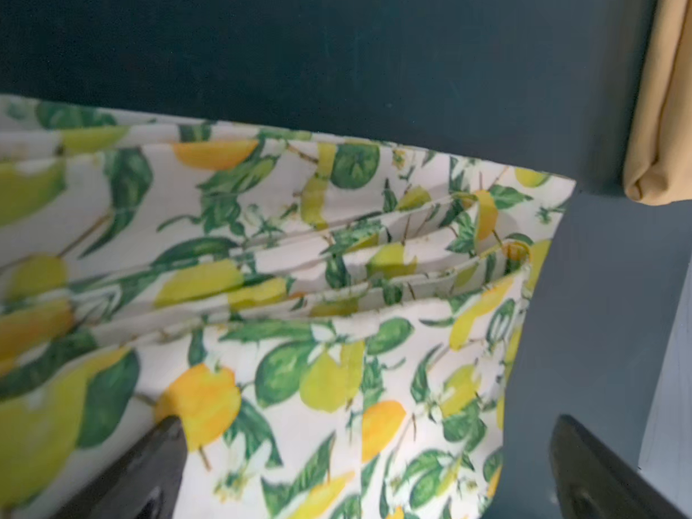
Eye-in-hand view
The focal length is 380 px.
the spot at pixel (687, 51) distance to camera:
23.4 cm
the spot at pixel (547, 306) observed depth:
24.8 cm
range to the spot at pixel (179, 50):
9.2 cm
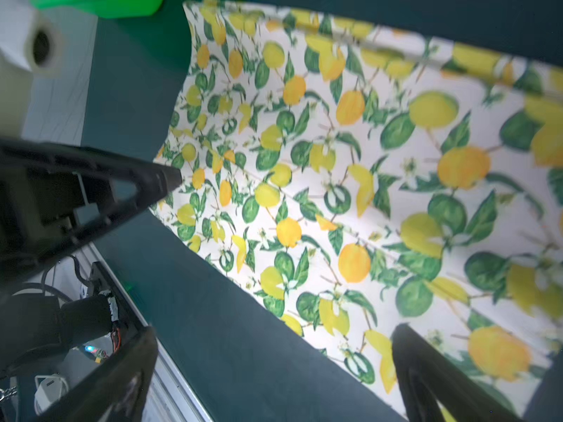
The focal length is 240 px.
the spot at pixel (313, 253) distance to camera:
19.1 cm
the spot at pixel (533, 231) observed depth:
12.7 cm
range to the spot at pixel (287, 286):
20.6 cm
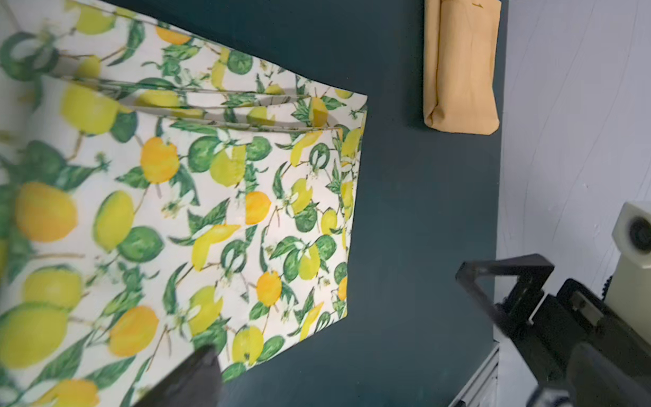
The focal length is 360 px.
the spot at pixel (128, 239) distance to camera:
19.4 cm
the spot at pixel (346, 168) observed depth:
31.0 cm
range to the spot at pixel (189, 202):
21.4 cm
